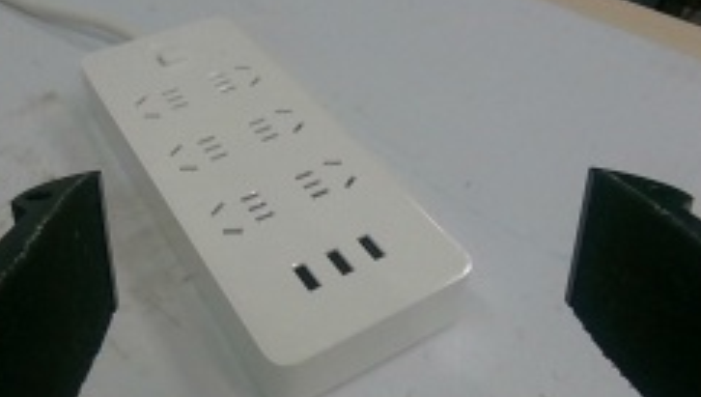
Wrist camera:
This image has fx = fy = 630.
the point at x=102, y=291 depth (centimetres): 10.9
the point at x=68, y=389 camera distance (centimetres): 8.9
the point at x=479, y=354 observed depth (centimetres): 24.0
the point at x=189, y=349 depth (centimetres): 23.3
